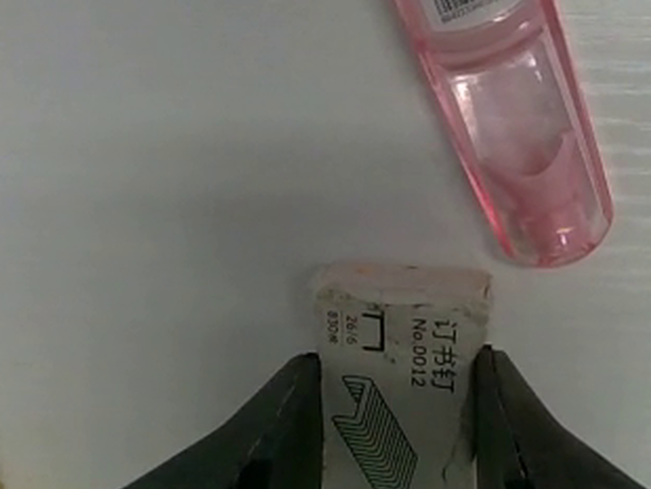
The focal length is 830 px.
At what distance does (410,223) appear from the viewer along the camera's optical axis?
6.03 inches

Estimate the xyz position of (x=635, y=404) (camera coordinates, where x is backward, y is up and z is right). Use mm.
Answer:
(-153, -31, 59)

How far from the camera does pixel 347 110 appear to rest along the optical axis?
0.151 meters

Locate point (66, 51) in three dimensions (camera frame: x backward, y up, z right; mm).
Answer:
(-158, 35, -46)

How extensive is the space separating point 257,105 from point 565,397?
0.080 m

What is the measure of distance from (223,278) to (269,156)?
25 millimetres

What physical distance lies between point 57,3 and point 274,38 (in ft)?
0.130

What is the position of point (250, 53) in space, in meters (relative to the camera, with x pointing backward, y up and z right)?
(-0.152, 0.034, -0.013)

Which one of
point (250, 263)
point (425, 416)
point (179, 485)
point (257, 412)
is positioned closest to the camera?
point (179, 485)

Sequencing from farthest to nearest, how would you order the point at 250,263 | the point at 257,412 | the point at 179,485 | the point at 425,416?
the point at 250,263, the point at 425,416, the point at 257,412, the point at 179,485

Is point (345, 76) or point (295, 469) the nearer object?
point (295, 469)

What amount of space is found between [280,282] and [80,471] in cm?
5.9

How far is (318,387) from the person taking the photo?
0.126 metres

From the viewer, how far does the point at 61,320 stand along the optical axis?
0.169 meters

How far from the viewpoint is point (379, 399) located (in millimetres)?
141

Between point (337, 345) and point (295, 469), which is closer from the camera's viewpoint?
point (295, 469)

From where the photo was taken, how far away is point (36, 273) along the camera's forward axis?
168 mm

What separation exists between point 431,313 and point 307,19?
56 mm

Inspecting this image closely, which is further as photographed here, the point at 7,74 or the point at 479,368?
the point at 7,74

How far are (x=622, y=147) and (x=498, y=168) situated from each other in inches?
0.93

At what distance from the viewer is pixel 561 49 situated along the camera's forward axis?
136 mm

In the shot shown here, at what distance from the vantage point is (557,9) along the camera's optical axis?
141mm

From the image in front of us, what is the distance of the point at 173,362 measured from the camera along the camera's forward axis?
0.548 feet
